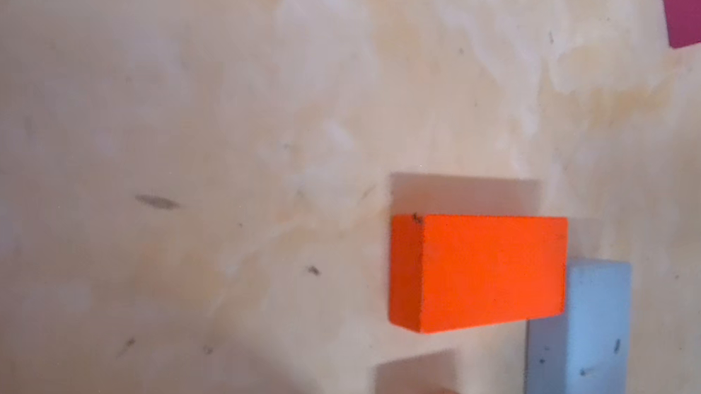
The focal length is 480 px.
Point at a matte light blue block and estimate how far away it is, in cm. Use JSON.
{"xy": [581, 340], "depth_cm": 13.0}
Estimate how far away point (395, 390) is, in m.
0.117
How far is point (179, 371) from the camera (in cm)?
9.0
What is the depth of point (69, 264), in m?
0.079
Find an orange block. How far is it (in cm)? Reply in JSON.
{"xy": [477, 269], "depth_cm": 11.0}
